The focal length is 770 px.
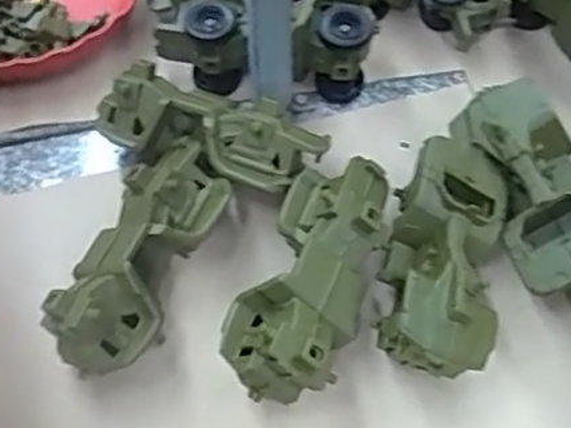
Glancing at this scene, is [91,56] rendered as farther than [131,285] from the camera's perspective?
Yes

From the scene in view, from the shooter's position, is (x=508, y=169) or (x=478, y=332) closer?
(x=478, y=332)

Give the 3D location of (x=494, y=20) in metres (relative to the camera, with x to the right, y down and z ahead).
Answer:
(0.187, -0.174, 0.700)

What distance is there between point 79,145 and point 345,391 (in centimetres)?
32.5

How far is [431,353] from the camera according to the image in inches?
20.21

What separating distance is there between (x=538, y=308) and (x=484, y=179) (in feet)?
0.348

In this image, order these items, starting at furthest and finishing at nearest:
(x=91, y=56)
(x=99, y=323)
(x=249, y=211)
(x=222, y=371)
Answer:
(x=91, y=56), (x=249, y=211), (x=222, y=371), (x=99, y=323)

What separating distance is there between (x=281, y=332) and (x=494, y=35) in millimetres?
389

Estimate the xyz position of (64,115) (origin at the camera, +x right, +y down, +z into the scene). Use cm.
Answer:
(-20.2, -9.0, 70.2)

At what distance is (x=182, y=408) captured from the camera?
0.566 meters

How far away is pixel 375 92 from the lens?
71.4cm

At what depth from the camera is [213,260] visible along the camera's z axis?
624 millimetres

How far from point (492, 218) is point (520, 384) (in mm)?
123

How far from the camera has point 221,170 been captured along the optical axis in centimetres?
60.5

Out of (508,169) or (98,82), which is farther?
(98,82)

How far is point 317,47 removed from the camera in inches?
26.15

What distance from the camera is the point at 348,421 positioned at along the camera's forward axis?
0.546 meters

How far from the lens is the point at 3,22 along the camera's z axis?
728 millimetres

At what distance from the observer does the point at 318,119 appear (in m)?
0.700

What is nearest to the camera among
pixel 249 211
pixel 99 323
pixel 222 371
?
pixel 99 323

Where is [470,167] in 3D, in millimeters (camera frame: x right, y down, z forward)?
(139, -35, 588)

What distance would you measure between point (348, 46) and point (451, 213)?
0.176 metres

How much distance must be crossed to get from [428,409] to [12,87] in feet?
1.516
